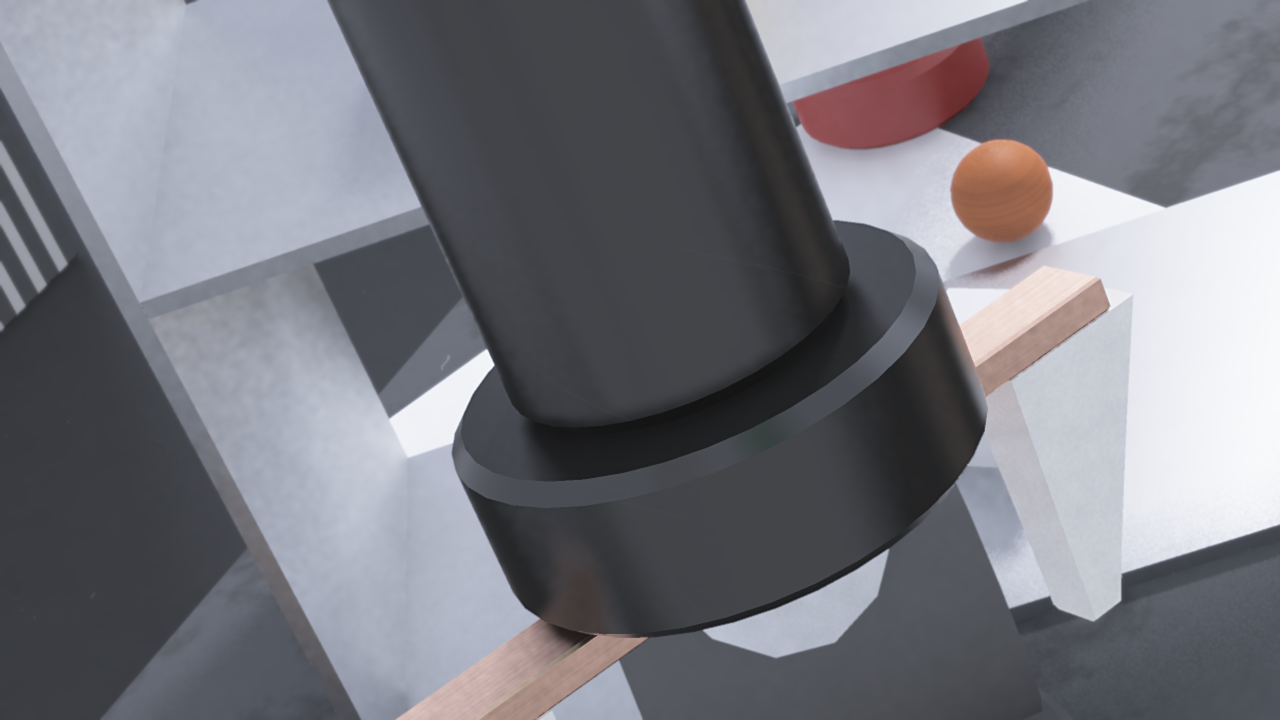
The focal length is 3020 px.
Estimate the camera's range to the ball at x=1001, y=191.
A) 3.70 m
B) 1.24 m
C) 2.14 m
D) 0.72 m
=> B
which is nearer, the spot at pixel x=877, y=109 or the spot at pixel x=732, y=27
A) the spot at pixel x=732, y=27
B) the spot at pixel x=877, y=109
=> A
Less than 2 m from the camera: is that where the spot at pixel x=994, y=541 is?
A) No
B) Yes
=> B
Along the viewing direction, how far away is the spot at pixel x=54, y=428?
A) 3.03 m
B) 5.29 m
=> A
Does the camera see the spot at pixel x=972, y=87 from a shorter distance than the spot at pixel x=771, y=685?
A) Yes
B) No
=> B
Find the depth of the spot at pixel x=1266, y=396.
A) 1.11 m
B) 4.36 m
C) 2.20 m
=> A
